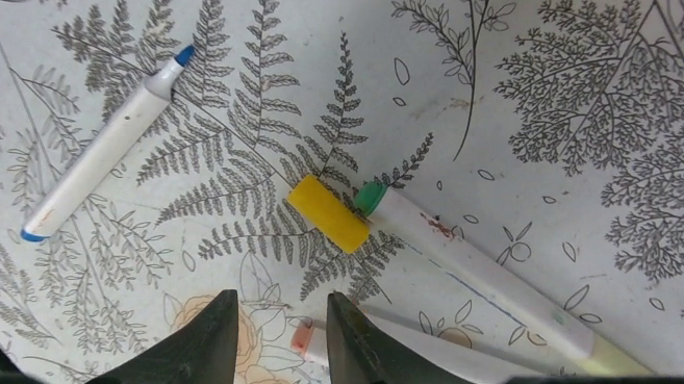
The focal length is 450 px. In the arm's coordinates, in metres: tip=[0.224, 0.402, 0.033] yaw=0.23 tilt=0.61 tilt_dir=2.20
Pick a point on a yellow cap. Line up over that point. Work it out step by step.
Yellow cap: at (311, 199)
Spot straight below the gripper: (302, 266)
Gap right in the picture ≈ 0.005 m
Gap up in the picture ≈ 0.029 m
Picture right, in the arm's axes = (cos(yaw), sin(yaw)) = (cos(0.23), sin(0.23)) = (0.974, 0.228)
Picture up, in the arm's axes = (-sin(yaw), cos(yaw)) = (-0.228, 0.974)
Move = gap right × picture right + gap up × picture up = 0.005 × (0.974, 0.228) + 0.029 × (-0.228, 0.974) = (-0.002, 0.029) m
New position = tip + move = (0.224, 0.402) + (-0.002, 0.029) = (0.222, 0.431) m
Distance to move = √((-0.002)² + 0.029²) = 0.029 m
Lined up before the move (within 0.02 m)? 0.029 ≥ 0.02, so no
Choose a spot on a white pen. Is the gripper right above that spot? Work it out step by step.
White pen: at (141, 110)
Spot straight below the gripper: (302, 266)
Gap right in the picture ≈ -0.057 m
Gap up in the picture ≈ 0.059 m
Picture right, in the arm's axes = (cos(yaw), sin(yaw)) = (cos(0.23), sin(0.23)) = (0.974, 0.228)
Picture up, in the arm's axes = (-sin(yaw), cos(yaw)) = (-0.228, 0.974)
Move = gap right × picture right + gap up × picture up = -0.057 × (0.974, 0.228) + 0.059 × (-0.228, 0.974) = (-0.069, 0.044) m
New position = tip + move = (0.224, 0.402) + (-0.069, 0.044) = (0.155, 0.446) m
Distance to move = √((-0.069)² + 0.044²) = 0.082 m
Lined up (within 0.02 m)? 0.082 ≥ 0.02, so no
